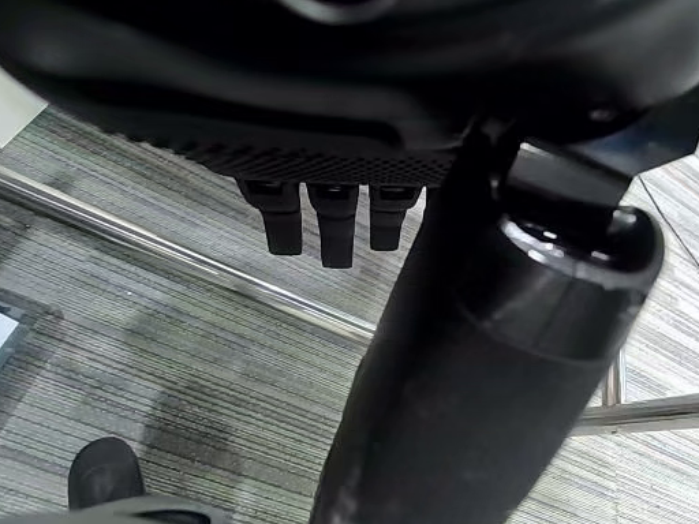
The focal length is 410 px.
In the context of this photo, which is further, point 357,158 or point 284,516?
point 284,516

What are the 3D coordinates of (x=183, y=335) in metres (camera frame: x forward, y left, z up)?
(0.576, 0.221, -0.098)

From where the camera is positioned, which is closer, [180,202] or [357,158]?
[357,158]

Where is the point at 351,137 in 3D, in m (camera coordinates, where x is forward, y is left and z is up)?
(0.064, 0.000, 0.019)

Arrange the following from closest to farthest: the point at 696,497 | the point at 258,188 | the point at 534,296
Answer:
1. the point at 534,296
2. the point at 258,188
3. the point at 696,497

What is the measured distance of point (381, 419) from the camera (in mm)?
66

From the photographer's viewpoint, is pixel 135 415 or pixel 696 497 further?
pixel 696 497

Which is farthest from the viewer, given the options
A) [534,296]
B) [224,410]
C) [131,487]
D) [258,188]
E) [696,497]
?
[696,497]

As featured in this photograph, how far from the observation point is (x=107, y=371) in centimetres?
53.5

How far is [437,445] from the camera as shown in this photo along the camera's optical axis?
62 mm

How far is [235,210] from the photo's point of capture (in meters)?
0.664

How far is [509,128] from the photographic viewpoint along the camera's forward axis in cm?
5.6

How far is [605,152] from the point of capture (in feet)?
0.190

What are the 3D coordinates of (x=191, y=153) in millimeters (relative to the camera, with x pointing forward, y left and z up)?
(73, 27, 18)

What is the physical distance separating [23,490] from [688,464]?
107.7cm

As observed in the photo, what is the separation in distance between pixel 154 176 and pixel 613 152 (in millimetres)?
681

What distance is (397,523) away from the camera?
0.232 ft

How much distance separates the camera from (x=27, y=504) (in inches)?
18.42

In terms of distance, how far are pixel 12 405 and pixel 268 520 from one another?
1.045 ft

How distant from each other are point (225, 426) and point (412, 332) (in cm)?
55.5

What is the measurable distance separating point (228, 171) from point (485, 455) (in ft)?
0.218

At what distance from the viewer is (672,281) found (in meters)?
0.944
